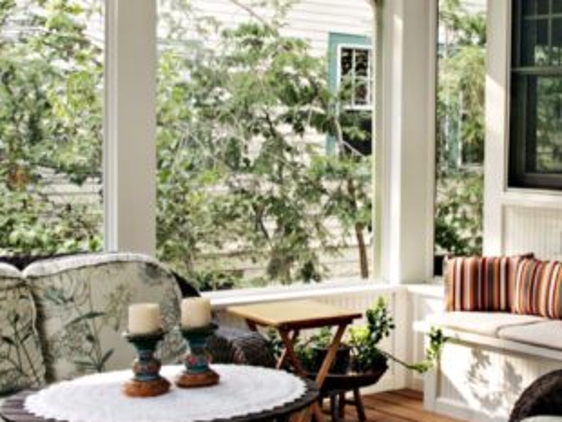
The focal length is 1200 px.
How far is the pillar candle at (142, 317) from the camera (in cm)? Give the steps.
Opposite edges: (127, 319), (162, 319)
Physical size ≈ 9.6 cm
Size in pixels = 162 - 127 = 35 px
Distance = focal length · physical size / size in pixels = 1200 · 9.6 / 35 = 329.1 cm
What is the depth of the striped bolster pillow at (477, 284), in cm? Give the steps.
Opposite edges: (443, 284), (512, 284)
Physical size ≈ 34.2 cm
Size in pixels = 512 - 443 = 69 px
Distance = focal length · physical size / size in pixels = 1200 · 34.2 / 69 = 594.8 cm
